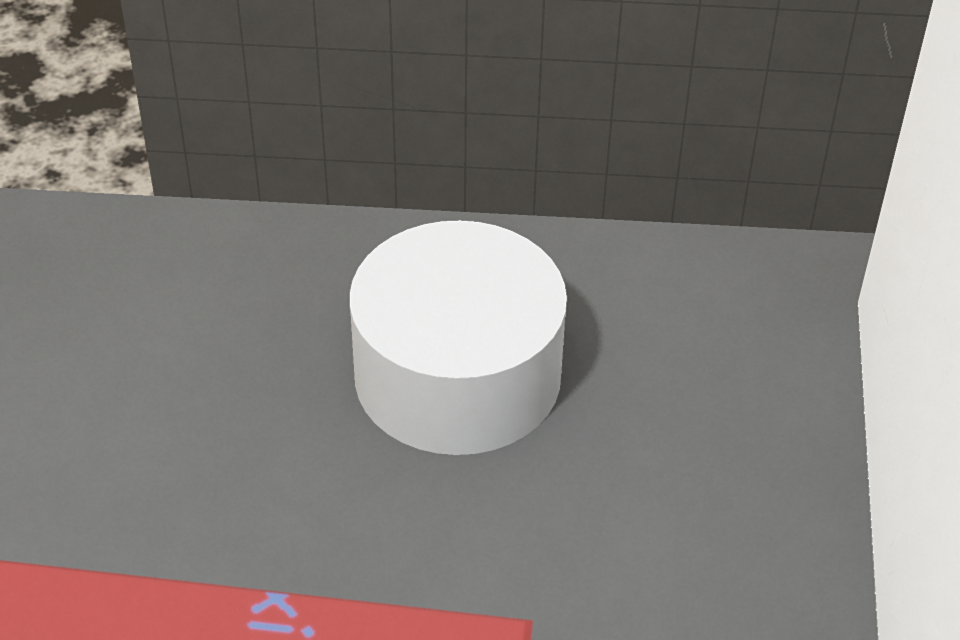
Q: In the actual world, the spot at (x=352, y=431) is how far from the cylinder at (x=457, y=336)?
A: around 29 millimetres
Q: Say how far the spot at (x=627, y=353) is from the spot at (x=914, y=127).
A: around 69 millimetres
Q: What depth would a depth sensor at the camera report for the cylinder at (x=457, y=336)?
A: around 302 millimetres
Q: Along the viewing direction, how far away is the spot at (x=822, y=565)?
A: around 296 millimetres
Q: How far off is the spot at (x=914, y=127) from whoever took this picture?
A: around 293 millimetres
